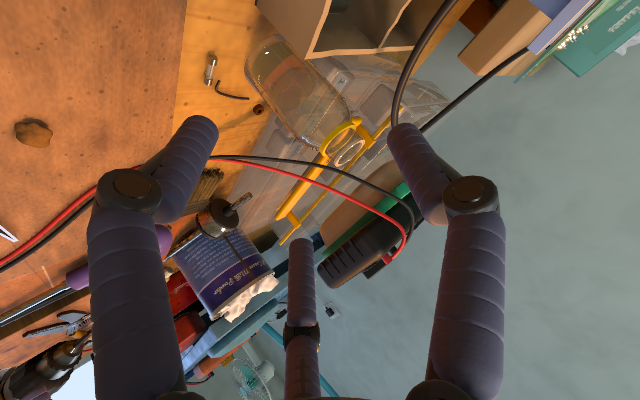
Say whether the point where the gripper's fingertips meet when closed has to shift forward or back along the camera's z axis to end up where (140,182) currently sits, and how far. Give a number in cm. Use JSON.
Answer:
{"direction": "back", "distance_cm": 5.8}

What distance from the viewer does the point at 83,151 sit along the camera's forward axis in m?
0.170

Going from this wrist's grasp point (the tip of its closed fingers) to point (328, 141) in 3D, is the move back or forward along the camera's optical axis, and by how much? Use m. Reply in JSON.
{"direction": "forward", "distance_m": 0.056}

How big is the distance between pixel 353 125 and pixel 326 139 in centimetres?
2.2

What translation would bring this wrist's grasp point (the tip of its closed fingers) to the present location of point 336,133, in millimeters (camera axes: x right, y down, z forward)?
(18, -37, 54)

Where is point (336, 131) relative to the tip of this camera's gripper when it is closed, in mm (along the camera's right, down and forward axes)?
(18, -38, 54)

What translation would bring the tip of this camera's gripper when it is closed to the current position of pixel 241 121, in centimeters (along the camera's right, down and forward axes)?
(-6.4, -6.5, 12.8)

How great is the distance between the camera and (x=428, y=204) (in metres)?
0.085

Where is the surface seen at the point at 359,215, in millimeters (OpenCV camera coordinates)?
(45, 18, 322)

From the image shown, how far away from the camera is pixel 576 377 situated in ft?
2.913

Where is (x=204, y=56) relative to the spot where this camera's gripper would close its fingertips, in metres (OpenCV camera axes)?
(-0.065, -0.084, 0.049)

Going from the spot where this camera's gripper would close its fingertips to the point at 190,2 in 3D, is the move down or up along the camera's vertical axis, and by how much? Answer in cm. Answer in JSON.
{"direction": "up", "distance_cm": 9.7}

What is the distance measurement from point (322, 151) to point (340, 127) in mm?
20

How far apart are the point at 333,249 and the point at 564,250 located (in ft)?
2.676

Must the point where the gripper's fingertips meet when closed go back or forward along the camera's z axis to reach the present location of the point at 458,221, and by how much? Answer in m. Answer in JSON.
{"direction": "back", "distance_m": 0.054}

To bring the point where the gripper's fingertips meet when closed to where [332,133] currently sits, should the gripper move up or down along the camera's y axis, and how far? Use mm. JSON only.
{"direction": "up", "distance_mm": 37}

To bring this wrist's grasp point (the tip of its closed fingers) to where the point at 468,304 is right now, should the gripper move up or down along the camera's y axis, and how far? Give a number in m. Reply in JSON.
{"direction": "down", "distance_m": 0.028}

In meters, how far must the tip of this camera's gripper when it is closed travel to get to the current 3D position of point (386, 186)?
0.182

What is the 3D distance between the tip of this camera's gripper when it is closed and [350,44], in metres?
0.118

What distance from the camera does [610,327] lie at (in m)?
0.793
